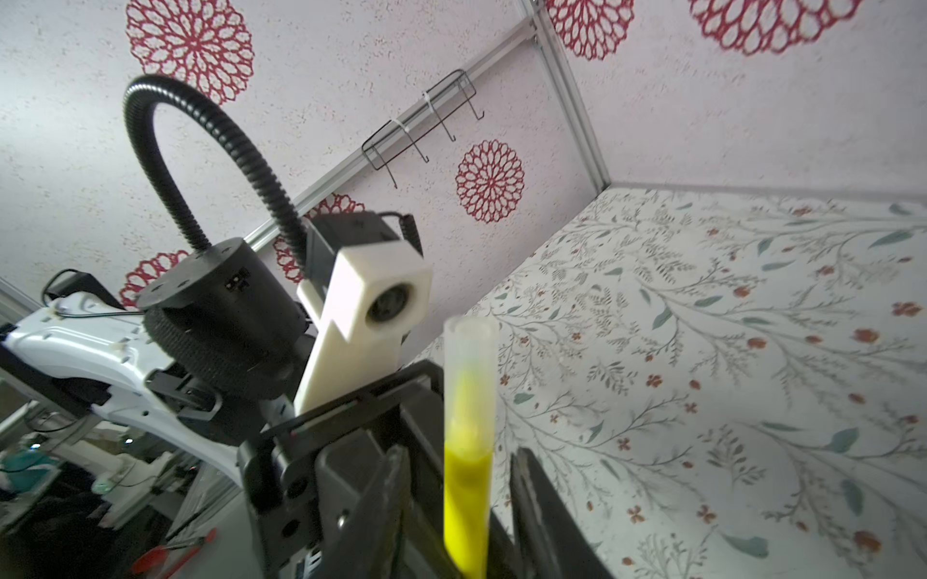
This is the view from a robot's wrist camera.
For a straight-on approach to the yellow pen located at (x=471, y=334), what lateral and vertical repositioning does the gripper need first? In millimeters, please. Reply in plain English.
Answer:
The planar move that aligns the end effector with the yellow pen located at (x=471, y=334) is 3 millimeters right and 35 millimeters up.
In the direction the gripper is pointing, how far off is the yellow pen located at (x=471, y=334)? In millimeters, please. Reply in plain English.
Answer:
Only counting the approach direction, the yellow pen located at (x=471, y=334) is forward of the fingertip plane by 14 millimeters.
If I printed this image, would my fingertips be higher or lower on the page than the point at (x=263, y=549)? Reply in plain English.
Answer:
In the image, the fingertips appear higher than the point at (x=263, y=549).
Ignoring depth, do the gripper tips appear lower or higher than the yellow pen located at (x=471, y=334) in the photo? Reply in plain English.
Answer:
The gripper tips are lower in the photo.
